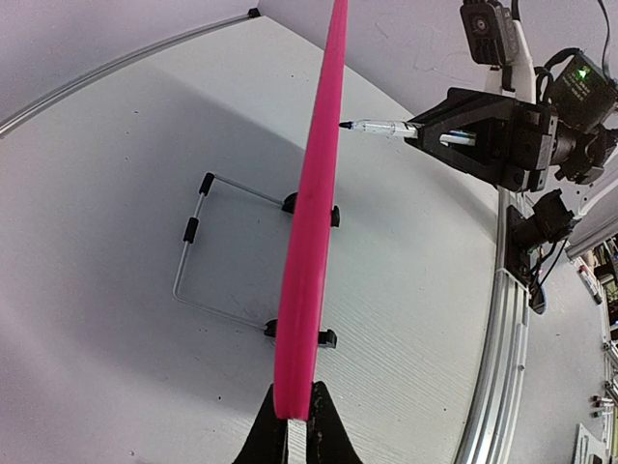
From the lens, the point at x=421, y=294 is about 42.6 cm away.
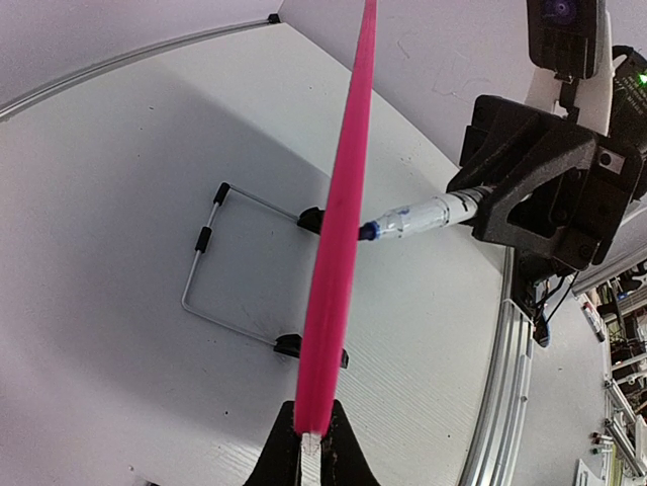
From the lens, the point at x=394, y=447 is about 32.1 cm away.
